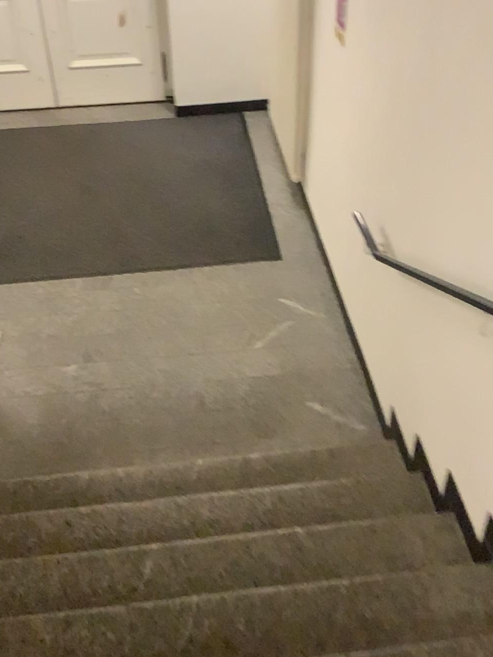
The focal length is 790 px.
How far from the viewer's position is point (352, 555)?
2574mm

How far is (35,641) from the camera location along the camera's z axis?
2.23m

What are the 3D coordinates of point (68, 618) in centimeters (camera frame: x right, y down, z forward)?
(-51, 84, 232)

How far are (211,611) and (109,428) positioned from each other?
1.41m

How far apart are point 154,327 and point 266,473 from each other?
1267 millimetres

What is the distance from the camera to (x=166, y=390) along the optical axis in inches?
149

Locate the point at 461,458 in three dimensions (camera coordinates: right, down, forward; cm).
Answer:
(68, 41, 252)

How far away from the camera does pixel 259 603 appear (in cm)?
234

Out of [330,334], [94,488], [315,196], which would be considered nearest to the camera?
[94,488]

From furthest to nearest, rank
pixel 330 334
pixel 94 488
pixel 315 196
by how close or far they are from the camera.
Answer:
1. pixel 315 196
2. pixel 330 334
3. pixel 94 488

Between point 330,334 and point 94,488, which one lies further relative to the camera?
point 330,334

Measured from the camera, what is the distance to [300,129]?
4.85 metres

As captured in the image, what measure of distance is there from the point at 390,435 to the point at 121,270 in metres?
1.89

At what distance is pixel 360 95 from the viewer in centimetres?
328

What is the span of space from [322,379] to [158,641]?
186 cm

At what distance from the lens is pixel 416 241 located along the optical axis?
2.79 metres

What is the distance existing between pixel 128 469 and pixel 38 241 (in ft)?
6.66

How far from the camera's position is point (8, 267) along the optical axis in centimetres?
453

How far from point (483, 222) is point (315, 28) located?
2.46m

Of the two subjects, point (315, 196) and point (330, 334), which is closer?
point (330, 334)

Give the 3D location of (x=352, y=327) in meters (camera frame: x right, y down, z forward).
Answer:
(0.52, -0.01, 3.86)

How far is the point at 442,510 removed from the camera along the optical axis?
2.72m
